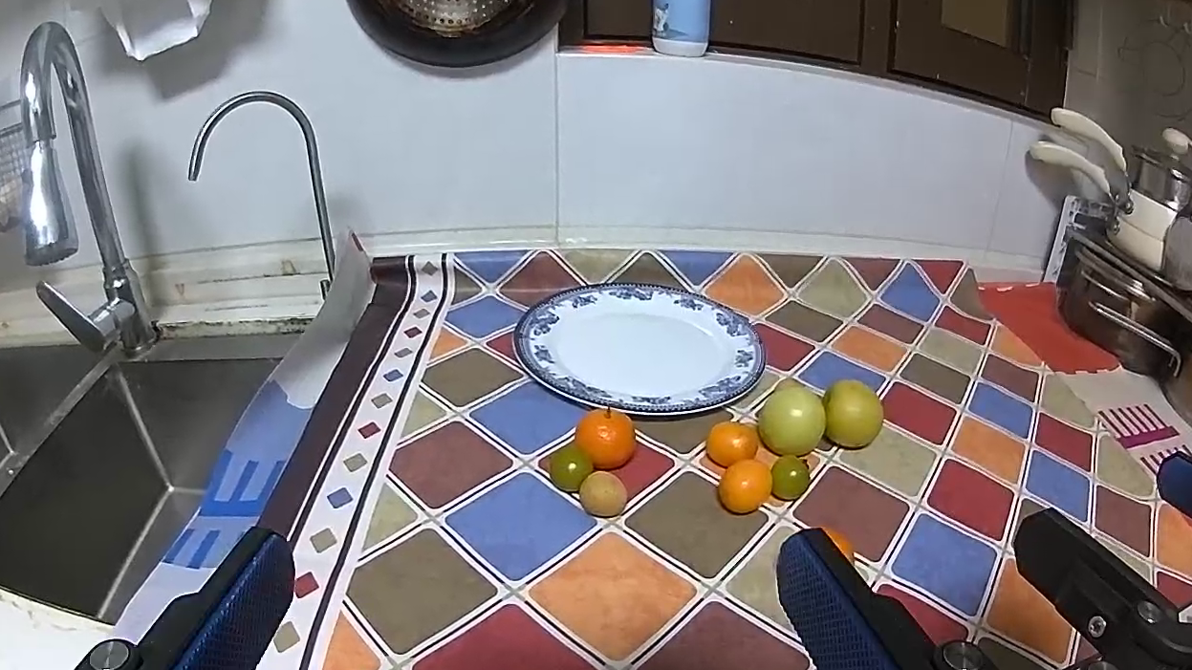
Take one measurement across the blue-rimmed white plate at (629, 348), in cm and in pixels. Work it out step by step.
Physical span ~ 21.9 cm
Edge pixels: (514, 341), (765, 356)
Span in the image = sqrt((765 - 514)**2 + (356 - 341)**2) = 251 px
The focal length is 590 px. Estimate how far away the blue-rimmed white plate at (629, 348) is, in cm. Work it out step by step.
Depth = focal length * physical span / span in the image = 590 * 21.9 / 251 = 51.5 cm
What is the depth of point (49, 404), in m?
0.487
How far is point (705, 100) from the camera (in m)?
0.542
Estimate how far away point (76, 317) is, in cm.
47.9
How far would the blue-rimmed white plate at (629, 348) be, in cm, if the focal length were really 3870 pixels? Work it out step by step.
Depth = focal length * physical span / span in the image = 3870 * 21.9 / 251 = 337.7 cm
